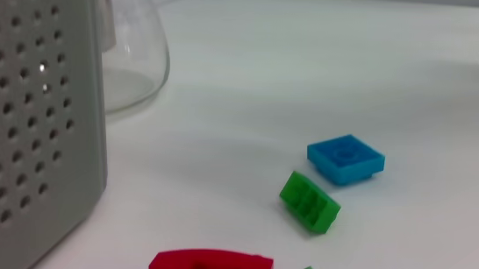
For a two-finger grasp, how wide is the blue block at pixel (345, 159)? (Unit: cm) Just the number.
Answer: 3.5
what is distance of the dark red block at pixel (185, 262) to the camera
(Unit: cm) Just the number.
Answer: 21.7
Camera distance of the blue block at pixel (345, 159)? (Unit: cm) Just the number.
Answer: 29.9
